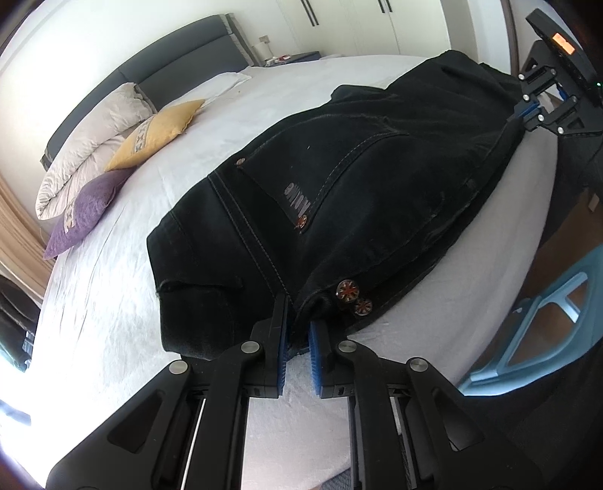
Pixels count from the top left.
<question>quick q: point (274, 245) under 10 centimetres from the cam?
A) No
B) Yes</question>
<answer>A) No</answer>
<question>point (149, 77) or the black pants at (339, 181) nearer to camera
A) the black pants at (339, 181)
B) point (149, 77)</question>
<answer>A) the black pants at (339, 181)</answer>
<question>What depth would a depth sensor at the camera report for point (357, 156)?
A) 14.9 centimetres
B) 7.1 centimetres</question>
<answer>A) 14.9 centimetres</answer>
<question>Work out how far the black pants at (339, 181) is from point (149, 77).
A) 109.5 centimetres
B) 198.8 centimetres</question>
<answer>B) 198.8 centimetres</answer>
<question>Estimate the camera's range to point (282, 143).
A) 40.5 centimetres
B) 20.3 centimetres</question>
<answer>B) 20.3 centimetres</answer>
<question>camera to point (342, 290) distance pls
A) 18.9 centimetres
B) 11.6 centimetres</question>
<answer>B) 11.6 centimetres</answer>
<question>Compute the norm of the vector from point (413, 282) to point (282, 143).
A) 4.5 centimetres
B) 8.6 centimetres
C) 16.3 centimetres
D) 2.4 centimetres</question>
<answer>C) 16.3 centimetres</answer>
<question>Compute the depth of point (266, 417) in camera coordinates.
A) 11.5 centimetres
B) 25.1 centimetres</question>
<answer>A) 11.5 centimetres</answer>
